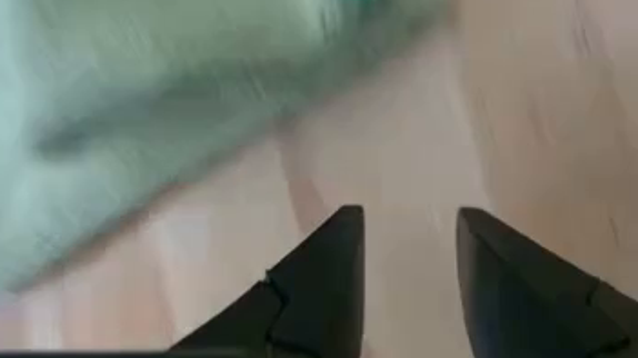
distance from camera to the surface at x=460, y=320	137 mm
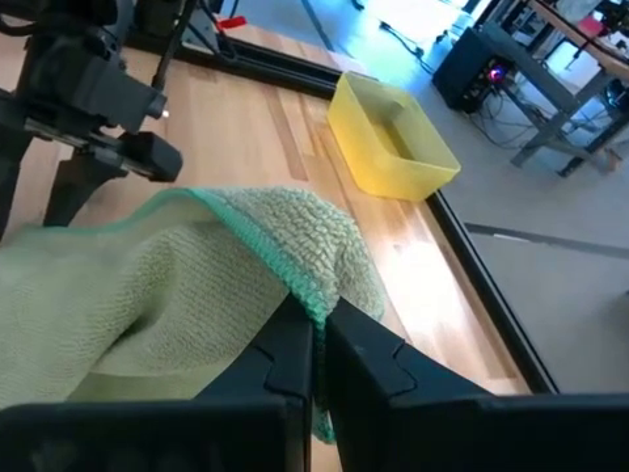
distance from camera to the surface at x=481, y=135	3354 mm
